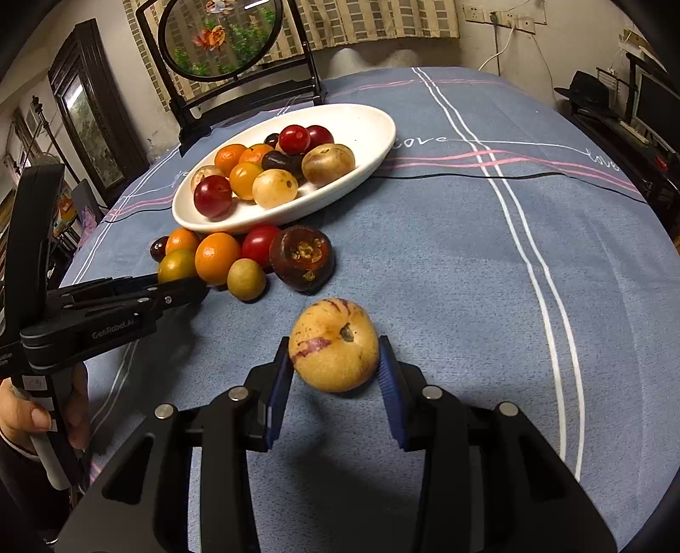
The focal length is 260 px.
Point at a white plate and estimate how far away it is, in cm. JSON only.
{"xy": [366, 129], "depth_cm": 26.3}
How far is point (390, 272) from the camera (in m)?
0.158
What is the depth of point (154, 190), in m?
0.380
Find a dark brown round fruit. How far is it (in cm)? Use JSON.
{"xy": [301, 252], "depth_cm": 15.5}
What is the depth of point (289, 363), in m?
0.106
